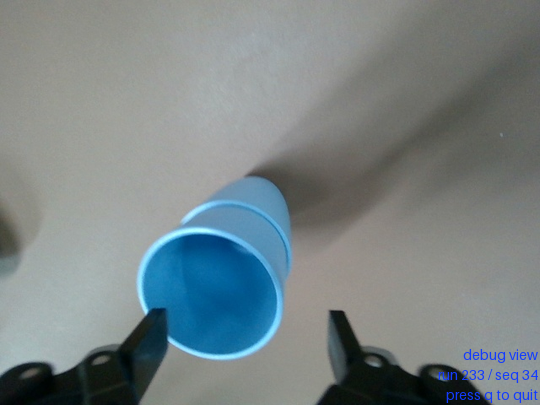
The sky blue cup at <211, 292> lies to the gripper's left.
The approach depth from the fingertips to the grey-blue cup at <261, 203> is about 5 cm.
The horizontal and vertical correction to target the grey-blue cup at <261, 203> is 0 cm to the right and 5 cm up.
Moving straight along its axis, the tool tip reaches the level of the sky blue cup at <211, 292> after 5 cm.
